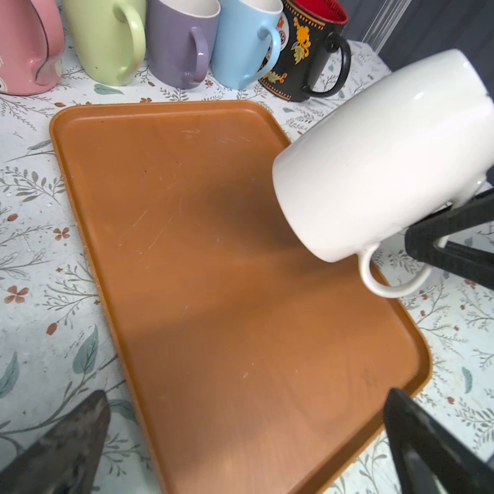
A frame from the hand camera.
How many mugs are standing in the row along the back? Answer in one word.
Five
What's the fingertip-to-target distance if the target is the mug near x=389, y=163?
About 4.8 inches.
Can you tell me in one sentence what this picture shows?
A white mug is held tilted by a dark gripper over an empty brown tray on a floral-patterned cloth, with a row of colorful mugs behind it.
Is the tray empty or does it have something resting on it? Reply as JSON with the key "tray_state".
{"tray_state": "empty"}
